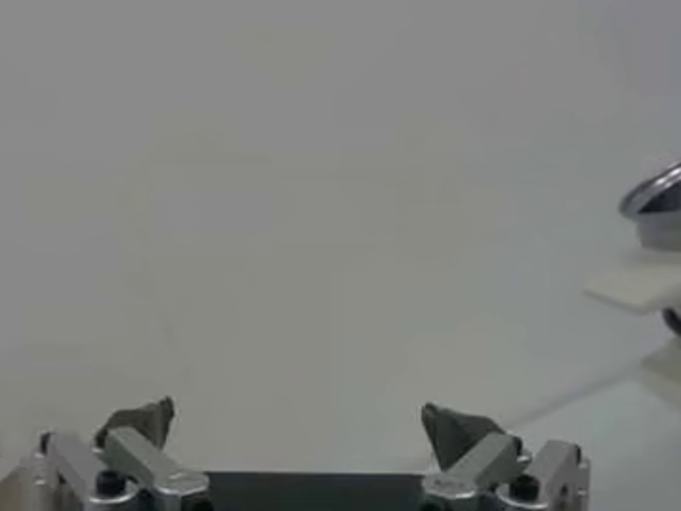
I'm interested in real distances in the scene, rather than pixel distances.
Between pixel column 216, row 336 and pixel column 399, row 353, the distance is 7.9 inches.
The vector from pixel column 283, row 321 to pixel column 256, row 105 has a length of 9.1 inches.
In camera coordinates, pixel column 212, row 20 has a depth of 25.7 inches.
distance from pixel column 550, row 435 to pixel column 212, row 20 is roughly 21.6 inches
